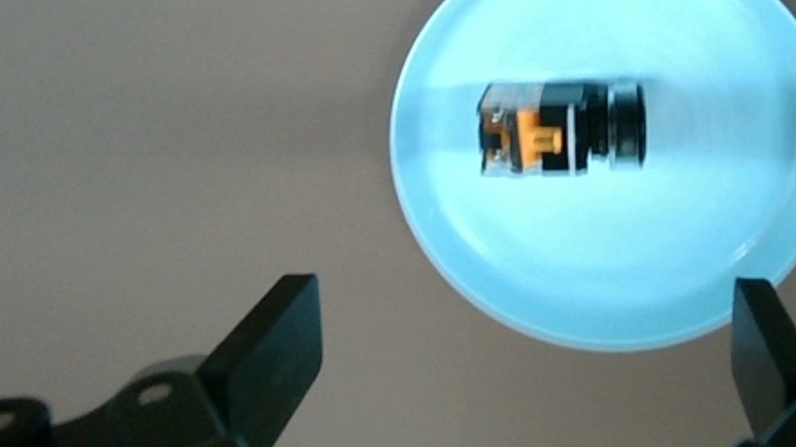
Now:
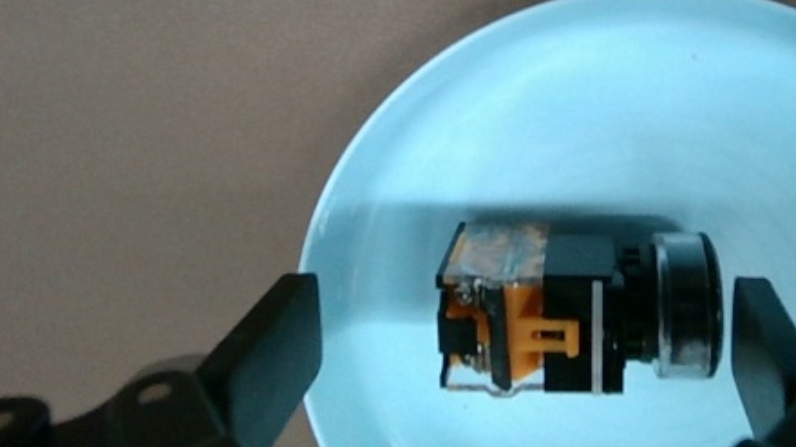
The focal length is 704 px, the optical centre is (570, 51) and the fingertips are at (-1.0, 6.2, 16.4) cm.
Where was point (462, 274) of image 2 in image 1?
[491, 106]
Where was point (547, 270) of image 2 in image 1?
[542, 102]
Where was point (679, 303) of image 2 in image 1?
[620, 122]
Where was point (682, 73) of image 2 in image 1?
out of view
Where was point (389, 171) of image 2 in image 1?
[445, 51]
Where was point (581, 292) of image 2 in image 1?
[561, 113]
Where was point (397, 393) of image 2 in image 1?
[454, 189]
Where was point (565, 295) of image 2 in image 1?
[552, 117]
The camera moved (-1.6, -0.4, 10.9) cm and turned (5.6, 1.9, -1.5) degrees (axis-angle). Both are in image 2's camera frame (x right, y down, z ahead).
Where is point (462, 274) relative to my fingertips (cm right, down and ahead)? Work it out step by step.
Same point in image 1: (491, 106)
Lens distortion: small
Without the rotation = (491, 106) rotated by (-5.6, -1.9, 1.5) degrees = (464, 174)
Disparity in y = 174 - 274 = -100 px
Pixels from centre = 174 - 51 = 123 px
Depth = (focal length * move down - pixels from centre * move ahead) / disparity = (704 * (-0.4) - 123 * 10.9) / (-100) = (-281.6 - 1340.7) / (-100) = -1622.3 / (-100) = 16.2 cm
Right of the camera = (x - centre x) * depth / focal length = (462 - 570) * 16.2 / 704 = -2.5 cm
Down from the camera = (y - centre y) * depth / focal length = (274 - 51) * 16.2 / 704 = 5.1 cm
From the fingertips = (right, down, depth) - fingertips = (-2.5, 5.1, 16.2) - (-1.0, 6.2, 16.4) = (-1.5, -1.1, -0.2) cm
Between the fingers? maybe
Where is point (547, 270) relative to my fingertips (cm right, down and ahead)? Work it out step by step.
Same point in image 1: (542, 102)
Lens distortion: small
Without the rotation = (542, 102) rotated by (-5.6, -1.9, 1.5) degrees = (516, 171)
Disparity in y = 171 - 270 = -99 px
Pixels from centre = 171 - 51 = 120 px
Depth = (focal length * move down - pixels from centre * move ahead) / disparity = (704 * (-0.4) - 120 * 10.9) / (-99) = (-281.6 - 1308) / (-99) = -1589.6 / (-99) = 16.1 cm
Right of the camera = (x - centre x) * depth / focal length = (547 - 570) * 16.1 / 704 = -0.5 cm
Down from the camera = (y - centre y) * depth / focal length = (270 - 51) * 16.1 / 704 = 5.0 cm
From the fingertips = (right, down, depth) - fingertips = (-0.5, 5.0, 16.1) - (-1.0, 6.2, 16.4) = (0.5, -1.2, -0.3) cm
Between the fingers? maybe
